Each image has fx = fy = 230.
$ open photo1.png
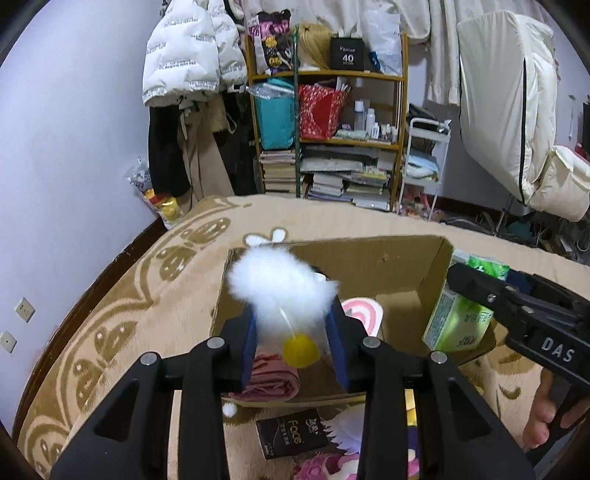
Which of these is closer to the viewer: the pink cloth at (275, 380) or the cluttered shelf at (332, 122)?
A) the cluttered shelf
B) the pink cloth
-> B
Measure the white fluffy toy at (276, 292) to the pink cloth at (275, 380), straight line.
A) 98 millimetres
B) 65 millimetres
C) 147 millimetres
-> B
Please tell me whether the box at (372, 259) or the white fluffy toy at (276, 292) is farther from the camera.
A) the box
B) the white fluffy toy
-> A
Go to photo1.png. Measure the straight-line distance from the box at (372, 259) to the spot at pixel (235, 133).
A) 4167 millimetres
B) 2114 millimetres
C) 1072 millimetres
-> C
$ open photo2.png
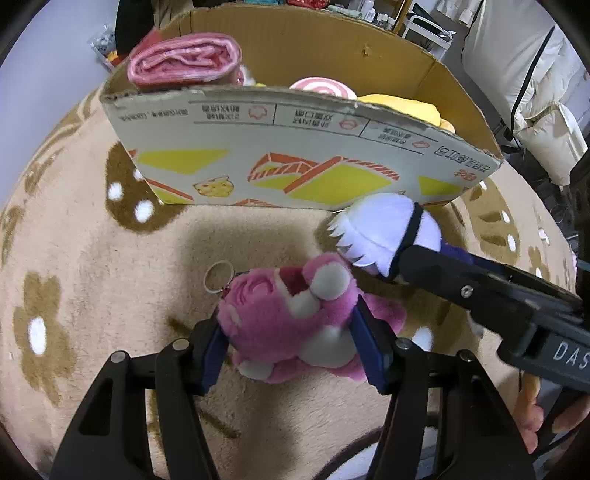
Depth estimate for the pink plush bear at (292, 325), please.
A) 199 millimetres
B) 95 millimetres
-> B
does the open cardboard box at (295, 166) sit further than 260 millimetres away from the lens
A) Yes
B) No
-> B
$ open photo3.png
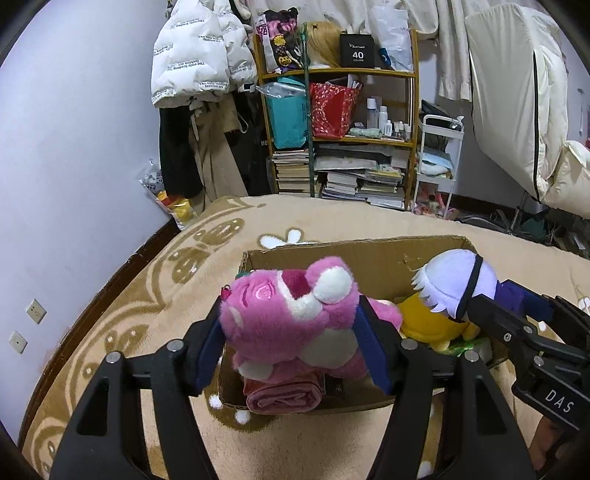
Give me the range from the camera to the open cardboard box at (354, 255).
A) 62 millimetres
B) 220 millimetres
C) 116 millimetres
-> B
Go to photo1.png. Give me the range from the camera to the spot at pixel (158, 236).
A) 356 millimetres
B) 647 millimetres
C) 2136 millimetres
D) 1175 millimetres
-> D
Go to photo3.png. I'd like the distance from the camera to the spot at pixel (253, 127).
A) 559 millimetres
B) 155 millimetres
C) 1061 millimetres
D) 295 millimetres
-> C
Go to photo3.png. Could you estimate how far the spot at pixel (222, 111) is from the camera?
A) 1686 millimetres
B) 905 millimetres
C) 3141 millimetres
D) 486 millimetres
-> B
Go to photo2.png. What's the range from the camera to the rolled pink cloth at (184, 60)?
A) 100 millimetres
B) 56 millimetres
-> B
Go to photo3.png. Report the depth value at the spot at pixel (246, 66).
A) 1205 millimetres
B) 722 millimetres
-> B
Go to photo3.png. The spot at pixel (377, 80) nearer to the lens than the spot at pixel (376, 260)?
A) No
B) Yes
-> A
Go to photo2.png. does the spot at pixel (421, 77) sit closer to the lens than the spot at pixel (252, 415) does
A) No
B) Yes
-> A
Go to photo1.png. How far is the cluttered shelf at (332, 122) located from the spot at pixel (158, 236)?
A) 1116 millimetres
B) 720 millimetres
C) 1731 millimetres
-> A
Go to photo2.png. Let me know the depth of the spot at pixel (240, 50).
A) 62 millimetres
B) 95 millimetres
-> A
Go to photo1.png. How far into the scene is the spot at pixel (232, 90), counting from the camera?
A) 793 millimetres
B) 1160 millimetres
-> A
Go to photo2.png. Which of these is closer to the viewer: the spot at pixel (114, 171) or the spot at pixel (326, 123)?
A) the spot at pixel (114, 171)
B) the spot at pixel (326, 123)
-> B
